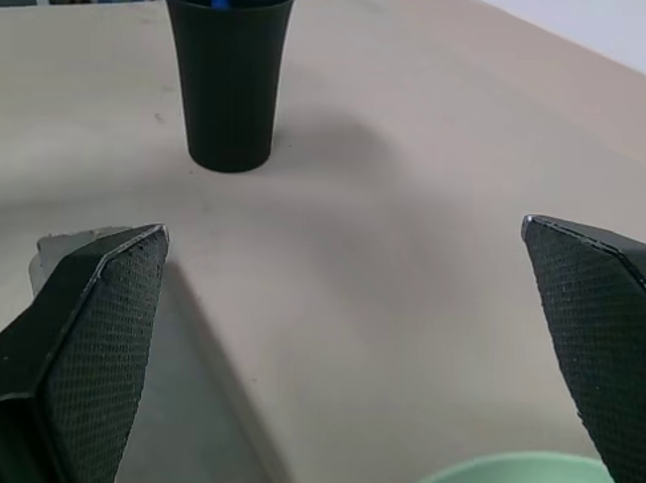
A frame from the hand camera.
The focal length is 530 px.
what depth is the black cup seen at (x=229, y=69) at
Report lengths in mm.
about 308 mm
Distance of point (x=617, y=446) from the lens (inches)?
about 3.0 in
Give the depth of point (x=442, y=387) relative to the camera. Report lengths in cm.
about 23.9 cm
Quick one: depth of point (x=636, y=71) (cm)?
about 59.9 cm
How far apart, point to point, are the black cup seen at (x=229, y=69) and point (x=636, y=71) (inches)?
about 20.0 in
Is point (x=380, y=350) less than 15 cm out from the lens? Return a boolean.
false
